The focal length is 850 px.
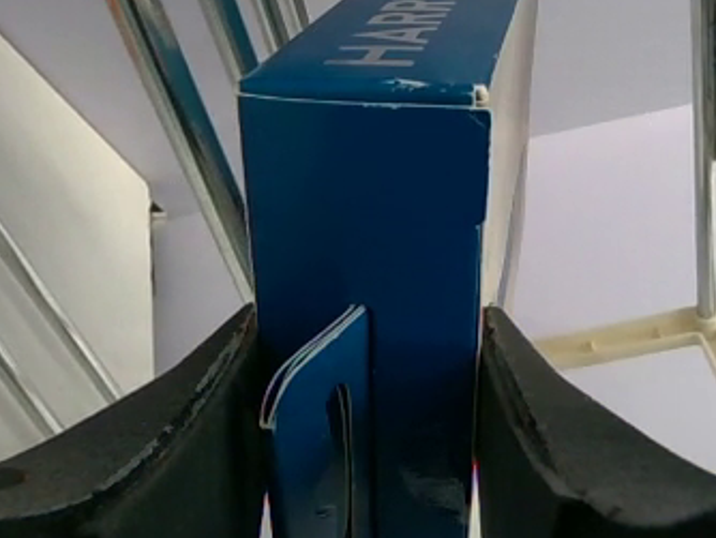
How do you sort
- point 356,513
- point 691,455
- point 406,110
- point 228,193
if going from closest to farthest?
point 406,110 < point 356,513 < point 228,193 < point 691,455

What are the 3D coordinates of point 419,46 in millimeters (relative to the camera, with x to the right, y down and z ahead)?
(9, -33, 124)

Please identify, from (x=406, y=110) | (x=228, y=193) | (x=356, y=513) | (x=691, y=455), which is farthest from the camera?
(x=691, y=455)

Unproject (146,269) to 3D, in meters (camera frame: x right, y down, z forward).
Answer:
(-0.151, -0.001, 0.619)

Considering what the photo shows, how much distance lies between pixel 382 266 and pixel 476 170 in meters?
0.02

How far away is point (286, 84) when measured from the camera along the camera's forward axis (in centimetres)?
11.0

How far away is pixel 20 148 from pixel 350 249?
41.1 centimetres

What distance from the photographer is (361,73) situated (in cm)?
11.2

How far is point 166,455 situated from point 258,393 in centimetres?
3.8

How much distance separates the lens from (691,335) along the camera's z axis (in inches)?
17.49

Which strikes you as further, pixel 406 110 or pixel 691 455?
pixel 691 455

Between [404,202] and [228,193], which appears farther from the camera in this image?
[228,193]

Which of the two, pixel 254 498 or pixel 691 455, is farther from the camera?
pixel 691 455

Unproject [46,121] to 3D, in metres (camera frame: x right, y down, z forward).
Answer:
(-0.187, -0.089, 0.513)

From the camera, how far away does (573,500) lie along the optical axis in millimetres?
64

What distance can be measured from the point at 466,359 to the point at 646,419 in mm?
485

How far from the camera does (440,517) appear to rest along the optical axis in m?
0.14

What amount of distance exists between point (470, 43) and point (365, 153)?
0.03 m

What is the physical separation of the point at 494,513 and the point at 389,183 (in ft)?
0.14

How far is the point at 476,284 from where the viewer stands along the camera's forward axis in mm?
116

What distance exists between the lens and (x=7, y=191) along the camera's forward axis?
0.45 meters

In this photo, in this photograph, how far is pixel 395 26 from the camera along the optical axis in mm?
136

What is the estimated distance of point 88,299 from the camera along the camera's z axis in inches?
20.45
